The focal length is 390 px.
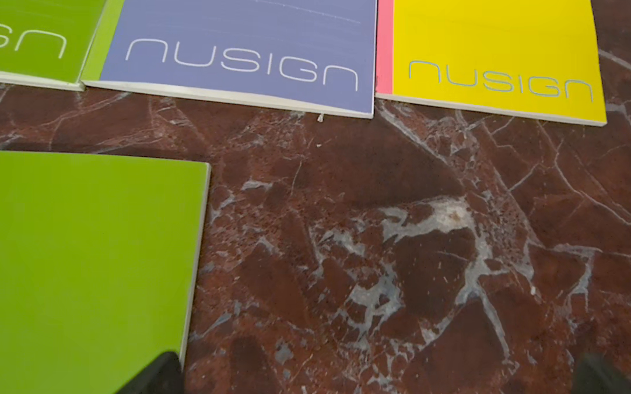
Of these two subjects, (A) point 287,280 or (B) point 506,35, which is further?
(B) point 506,35

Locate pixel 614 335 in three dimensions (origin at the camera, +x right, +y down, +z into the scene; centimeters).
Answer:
(15.6, 6.8, 19.3)

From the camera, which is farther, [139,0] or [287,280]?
[139,0]

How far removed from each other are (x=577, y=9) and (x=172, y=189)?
27.1cm

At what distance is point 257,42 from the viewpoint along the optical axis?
0.711 feet

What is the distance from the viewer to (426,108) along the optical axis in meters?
0.222

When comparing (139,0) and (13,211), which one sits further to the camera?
(139,0)

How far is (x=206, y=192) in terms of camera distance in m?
0.204

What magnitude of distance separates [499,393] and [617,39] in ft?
0.771

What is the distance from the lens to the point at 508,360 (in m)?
0.190

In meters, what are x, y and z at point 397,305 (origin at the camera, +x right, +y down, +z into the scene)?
(0.041, 0.048, 0.195)

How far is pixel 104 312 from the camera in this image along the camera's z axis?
0.188 meters

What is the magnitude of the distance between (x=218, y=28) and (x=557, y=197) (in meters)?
0.212

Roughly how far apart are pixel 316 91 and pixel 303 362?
12.4 cm

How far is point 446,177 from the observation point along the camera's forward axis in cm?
21.2

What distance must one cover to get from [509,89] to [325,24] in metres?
0.118

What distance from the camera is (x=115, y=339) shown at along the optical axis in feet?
0.607

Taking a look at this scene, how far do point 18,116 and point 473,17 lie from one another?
0.254 meters

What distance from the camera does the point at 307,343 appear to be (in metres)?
0.191

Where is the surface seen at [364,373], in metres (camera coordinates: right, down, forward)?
(0.024, 0.074, 0.188)

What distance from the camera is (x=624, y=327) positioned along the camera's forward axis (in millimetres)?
194
